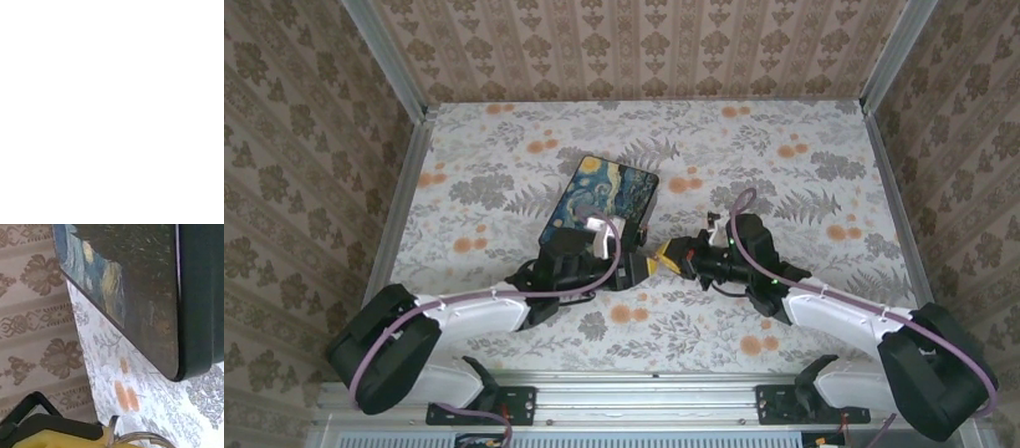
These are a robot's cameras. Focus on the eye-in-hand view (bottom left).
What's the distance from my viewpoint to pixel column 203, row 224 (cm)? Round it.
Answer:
16
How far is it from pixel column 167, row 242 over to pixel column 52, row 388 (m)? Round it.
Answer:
0.62
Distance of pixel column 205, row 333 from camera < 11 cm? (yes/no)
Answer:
no
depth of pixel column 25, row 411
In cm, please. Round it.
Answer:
20
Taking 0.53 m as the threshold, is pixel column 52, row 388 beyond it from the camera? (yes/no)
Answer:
yes
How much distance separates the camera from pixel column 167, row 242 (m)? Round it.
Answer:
0.16
